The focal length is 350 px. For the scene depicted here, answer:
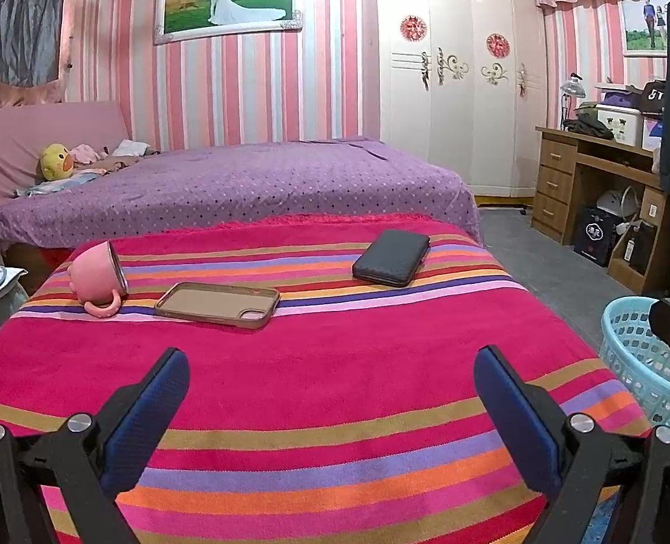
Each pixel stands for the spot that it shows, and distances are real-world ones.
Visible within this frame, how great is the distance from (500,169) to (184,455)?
117.75 inches

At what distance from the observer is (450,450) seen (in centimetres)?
22.2

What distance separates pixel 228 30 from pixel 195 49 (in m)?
0.34

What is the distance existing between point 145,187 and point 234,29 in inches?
83.77

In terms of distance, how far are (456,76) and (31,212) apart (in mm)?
2819

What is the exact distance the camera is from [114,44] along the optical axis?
7.270 feet

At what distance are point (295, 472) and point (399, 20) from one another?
2733mm

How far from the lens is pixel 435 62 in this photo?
2.20m

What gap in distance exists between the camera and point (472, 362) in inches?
12.11

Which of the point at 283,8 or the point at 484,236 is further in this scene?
the point at 283,8

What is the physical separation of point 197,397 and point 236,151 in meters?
2.22

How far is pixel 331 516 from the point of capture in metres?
0.18

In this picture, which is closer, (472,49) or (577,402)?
(577,402)

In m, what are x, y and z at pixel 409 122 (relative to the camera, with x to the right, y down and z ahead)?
(0.557, -1.099, 2.380)

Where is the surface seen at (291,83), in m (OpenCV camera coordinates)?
(-0.373, -1.626, 2.690)

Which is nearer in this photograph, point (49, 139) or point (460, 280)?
point (460, 280)

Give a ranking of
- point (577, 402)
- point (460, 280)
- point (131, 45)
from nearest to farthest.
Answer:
point (577, 402)
point (460, 280)
point (131, 45)

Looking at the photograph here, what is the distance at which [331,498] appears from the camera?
0.19 m

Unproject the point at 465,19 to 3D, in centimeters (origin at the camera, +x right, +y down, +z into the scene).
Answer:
(104.2, -195.4, 206.0)

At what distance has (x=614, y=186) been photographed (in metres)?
1.69

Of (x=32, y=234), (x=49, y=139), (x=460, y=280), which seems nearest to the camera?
(x=460, y=280)

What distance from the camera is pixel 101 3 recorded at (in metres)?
1.83

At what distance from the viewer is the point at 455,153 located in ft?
8.26
